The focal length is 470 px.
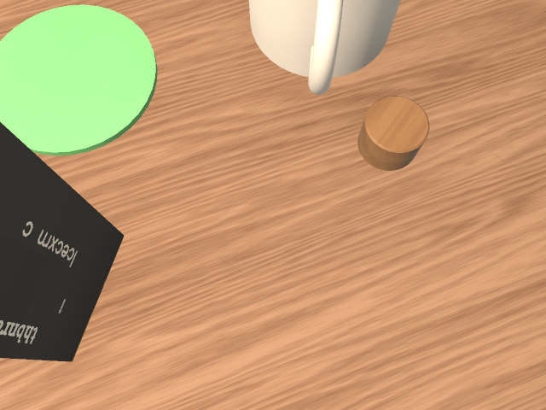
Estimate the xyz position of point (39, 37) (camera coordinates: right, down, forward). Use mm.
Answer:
(-133, -96, 269)

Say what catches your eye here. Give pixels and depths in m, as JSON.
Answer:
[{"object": "cylinder", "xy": [392, 132], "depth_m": 0.227}]

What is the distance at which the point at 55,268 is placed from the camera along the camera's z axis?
0.18 metres

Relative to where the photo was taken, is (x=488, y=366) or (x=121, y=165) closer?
(x=488, y=366)

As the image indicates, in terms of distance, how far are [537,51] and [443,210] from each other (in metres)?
0.12

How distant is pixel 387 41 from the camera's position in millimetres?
273

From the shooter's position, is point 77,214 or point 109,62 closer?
point 77,214

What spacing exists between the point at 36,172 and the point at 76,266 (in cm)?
5.6

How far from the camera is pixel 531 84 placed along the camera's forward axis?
0.26 meters

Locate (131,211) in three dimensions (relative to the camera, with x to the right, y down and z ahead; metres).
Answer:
(-0.071, 0.003, 0.238)

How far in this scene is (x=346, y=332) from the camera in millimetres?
218

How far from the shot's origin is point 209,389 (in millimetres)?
210

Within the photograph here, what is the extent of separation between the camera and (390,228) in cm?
23.5

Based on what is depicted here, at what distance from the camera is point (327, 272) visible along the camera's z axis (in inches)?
8.96

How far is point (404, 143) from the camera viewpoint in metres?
0.23

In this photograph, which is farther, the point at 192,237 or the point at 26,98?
the point at 26,98

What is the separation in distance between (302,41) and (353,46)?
27mm

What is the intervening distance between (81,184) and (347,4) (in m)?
0.16
